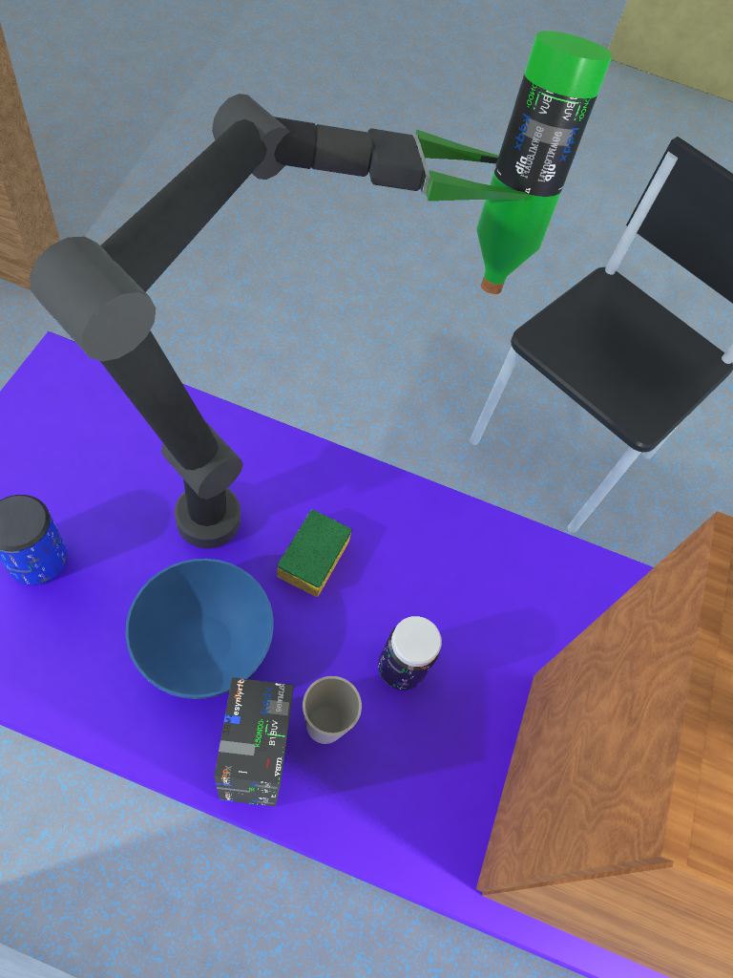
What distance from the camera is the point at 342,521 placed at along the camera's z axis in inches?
42.73

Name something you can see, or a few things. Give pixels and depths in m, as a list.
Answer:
- box (253, 741): 0.770 m
- bowl (198, 627): 0.981 m

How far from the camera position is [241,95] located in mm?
897

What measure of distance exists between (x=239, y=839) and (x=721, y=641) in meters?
1.423

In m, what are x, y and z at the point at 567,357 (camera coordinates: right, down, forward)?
(0.491, -0.321, 1.903)

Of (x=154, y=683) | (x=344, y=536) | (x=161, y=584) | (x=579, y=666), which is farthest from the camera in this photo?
(x=344, y=536)

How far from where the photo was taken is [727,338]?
265.6cm

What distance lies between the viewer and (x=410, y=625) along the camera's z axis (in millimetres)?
905

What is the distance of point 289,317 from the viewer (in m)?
2.450

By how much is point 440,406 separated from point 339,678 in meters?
1.566

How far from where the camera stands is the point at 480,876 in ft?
2.892

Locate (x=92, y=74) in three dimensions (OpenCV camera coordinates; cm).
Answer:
(-102.2, -154.0, 290.0)

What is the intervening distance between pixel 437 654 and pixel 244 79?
279.6 cm

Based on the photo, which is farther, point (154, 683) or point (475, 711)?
point (475, 711)

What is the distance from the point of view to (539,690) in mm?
952

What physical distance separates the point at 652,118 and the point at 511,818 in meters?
3.205

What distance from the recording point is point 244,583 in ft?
3.183

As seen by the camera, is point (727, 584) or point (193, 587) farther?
point (193, 587)
